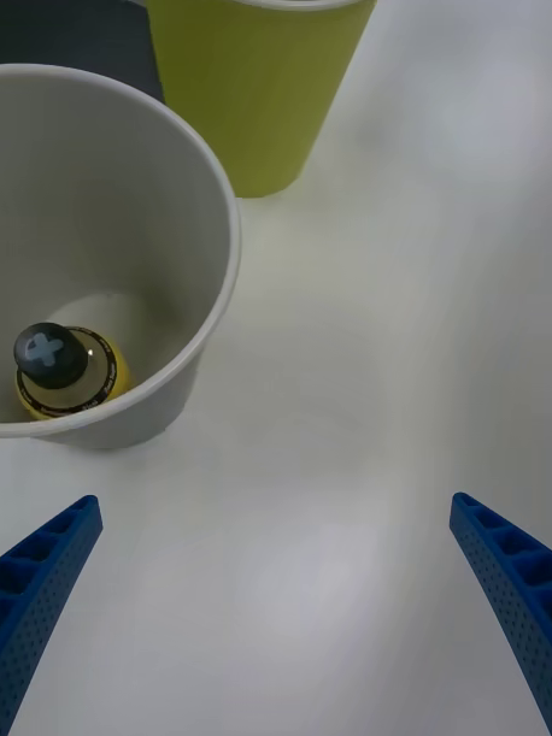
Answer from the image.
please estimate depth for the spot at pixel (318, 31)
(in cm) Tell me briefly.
The z-distance from the camera to the spot at pixel (318, 31) is 33.8 centimetres.
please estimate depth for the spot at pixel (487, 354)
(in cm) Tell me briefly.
The z-distance from the camera to the spot at pixel (487, 354) is 51.8 centimetres.
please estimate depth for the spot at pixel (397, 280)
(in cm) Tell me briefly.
The z-distance from the camera to the spot at pixel (397, 280) is 53.1 centimetres.
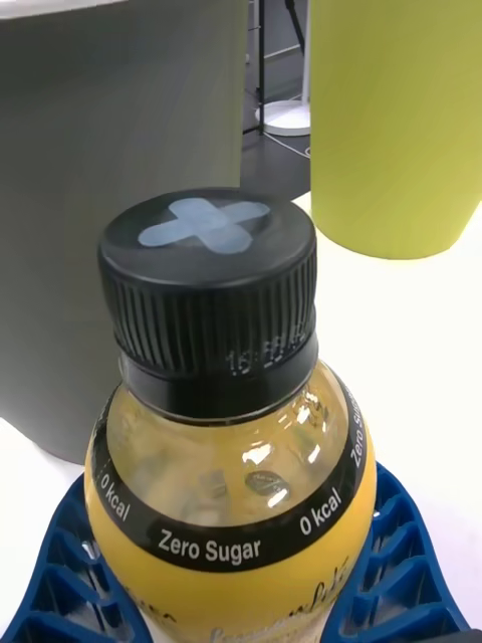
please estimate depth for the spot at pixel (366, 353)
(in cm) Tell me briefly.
The z-distance from the camera to the spot at pixel (366, 353) is 30.1 centimetres.
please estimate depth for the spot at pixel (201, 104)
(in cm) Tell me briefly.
The z-distance from the camera to the spot at pixel (201, 104) is 11.9 centimetres.
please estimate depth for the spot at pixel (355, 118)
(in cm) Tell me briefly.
The z-distance from the camera to the spot at pixel (355, 118) is 29.8 centimetres.
